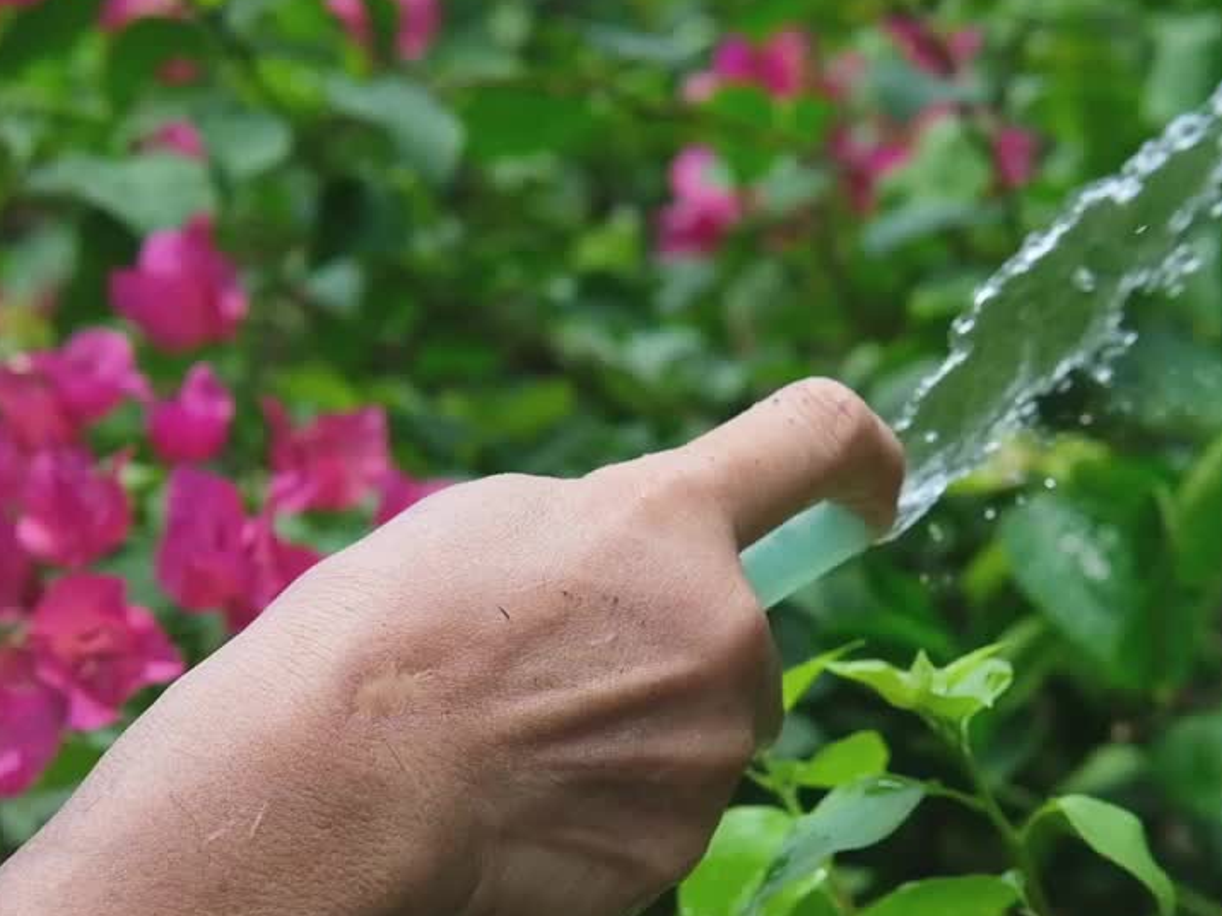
How far does the camera sit from the green leaf at (1101, 571) (cm)? Number only.
86.4

Give me the width of the green leaf at (1101, 571), please. I need it in cm. Number only.
3.9

